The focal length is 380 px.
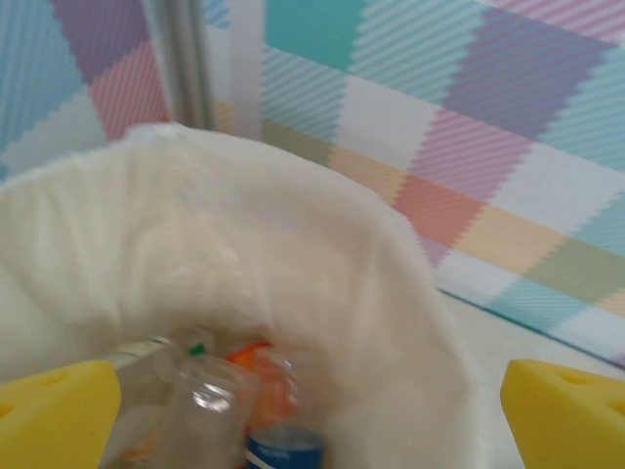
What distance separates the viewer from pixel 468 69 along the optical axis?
0.306 m

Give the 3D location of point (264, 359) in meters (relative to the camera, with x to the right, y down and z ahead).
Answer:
(-0.037, 0.107, 0.332)

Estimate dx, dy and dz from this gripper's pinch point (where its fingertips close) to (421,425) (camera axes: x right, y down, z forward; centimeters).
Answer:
(5.4, 5.5, 8.8)

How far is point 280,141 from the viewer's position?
17.68 inches

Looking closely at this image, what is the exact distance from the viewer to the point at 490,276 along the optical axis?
47.9cm

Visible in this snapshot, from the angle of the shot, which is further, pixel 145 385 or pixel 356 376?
pixel 145 385

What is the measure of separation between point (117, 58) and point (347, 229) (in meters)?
0.263

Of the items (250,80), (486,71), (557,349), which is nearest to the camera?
(486,71)

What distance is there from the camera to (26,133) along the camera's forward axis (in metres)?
0.274

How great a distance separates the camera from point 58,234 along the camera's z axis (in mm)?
222

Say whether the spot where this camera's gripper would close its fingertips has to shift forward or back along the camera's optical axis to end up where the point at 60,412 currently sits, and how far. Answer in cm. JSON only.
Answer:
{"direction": "back", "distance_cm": 2.0}

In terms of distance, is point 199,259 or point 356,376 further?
point 199,259

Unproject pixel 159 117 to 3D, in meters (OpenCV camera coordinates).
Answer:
(-0.161, -0.129, 0.417)

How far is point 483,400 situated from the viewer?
15.5 cm

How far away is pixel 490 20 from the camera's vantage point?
0.273 meters

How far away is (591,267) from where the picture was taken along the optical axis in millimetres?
406

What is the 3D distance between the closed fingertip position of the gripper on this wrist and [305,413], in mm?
293

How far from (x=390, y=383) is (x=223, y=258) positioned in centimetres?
15.3

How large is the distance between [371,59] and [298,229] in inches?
7.23

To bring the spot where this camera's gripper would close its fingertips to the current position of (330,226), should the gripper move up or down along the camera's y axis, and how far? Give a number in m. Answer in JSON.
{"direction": "up", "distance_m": 0.041}

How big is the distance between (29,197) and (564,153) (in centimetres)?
39.1

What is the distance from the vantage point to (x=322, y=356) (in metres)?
0.337

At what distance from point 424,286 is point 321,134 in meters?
0.271

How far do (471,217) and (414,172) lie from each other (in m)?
0.083

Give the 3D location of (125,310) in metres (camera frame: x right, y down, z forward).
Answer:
(-0.145, 0.059, 0.304)

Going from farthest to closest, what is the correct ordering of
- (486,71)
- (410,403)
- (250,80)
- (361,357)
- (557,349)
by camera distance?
(557,349), (250,80), (486,71), (361,357), (410,403)

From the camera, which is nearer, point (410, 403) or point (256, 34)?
point (410, 403)
